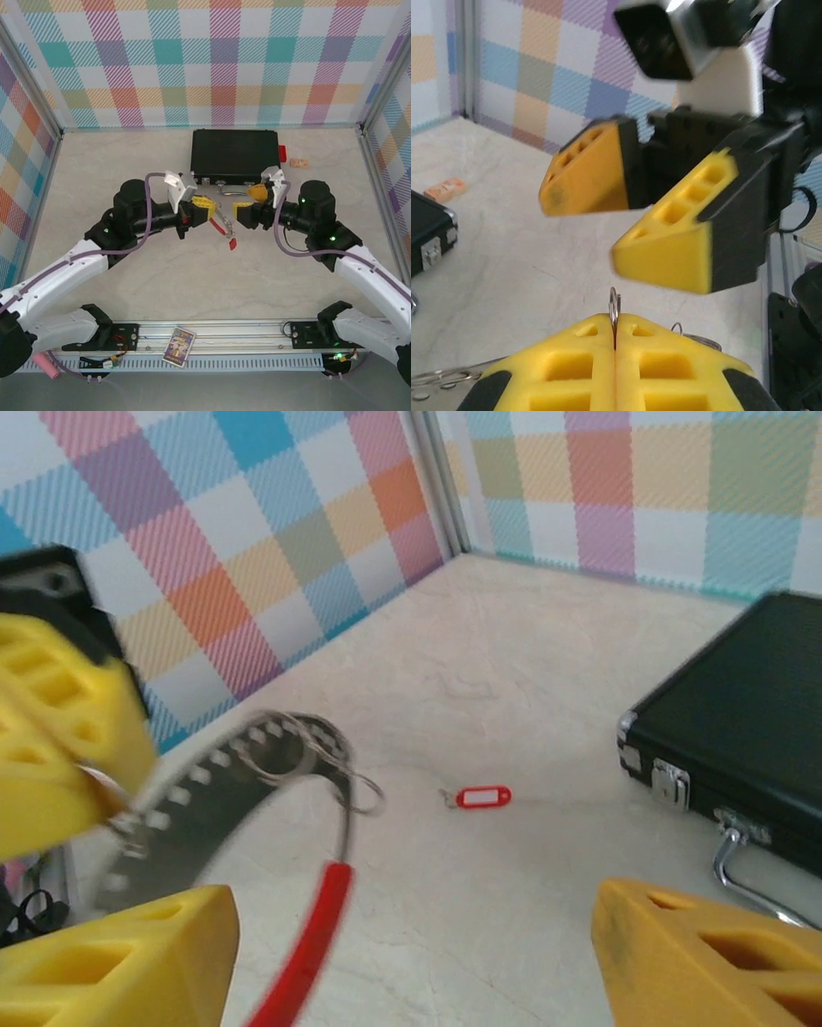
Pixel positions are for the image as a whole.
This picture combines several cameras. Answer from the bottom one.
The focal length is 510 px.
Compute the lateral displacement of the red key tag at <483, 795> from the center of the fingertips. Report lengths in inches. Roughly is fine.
right: 3 inches
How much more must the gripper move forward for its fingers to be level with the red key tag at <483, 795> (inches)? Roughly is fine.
about 12 inches
